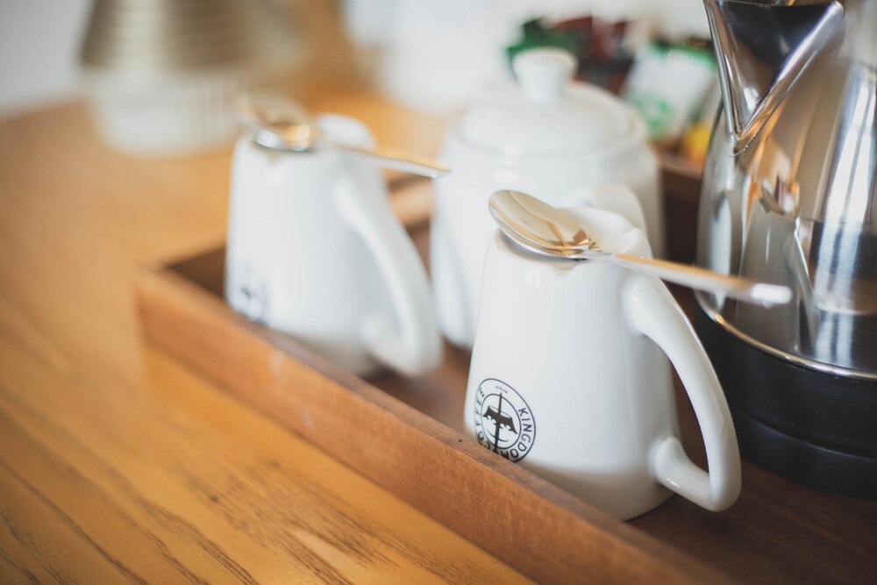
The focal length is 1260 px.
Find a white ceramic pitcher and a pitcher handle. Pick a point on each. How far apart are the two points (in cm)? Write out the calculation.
White ceramic pitcher: pixel (594, 377), depth ≈ 45.5 cm
Pitcher handle: pixel (702, 397), depth ≈ 44.4 cm
Gap in the image plane ≈ 3.7 cm
Depth gap = 45.5 - 44.4 = 1.1 cm
Total distance = √(gap in the image plane² + depth gap²) = √(3.7² + 1.1²) = 3.9 cm
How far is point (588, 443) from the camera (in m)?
0.46
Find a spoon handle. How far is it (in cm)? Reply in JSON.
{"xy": [701, 278], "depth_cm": 42.0}
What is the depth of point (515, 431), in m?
0.48
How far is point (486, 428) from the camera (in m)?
0.49
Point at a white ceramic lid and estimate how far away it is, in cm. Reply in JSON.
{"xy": [546, 111], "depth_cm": 54.6}
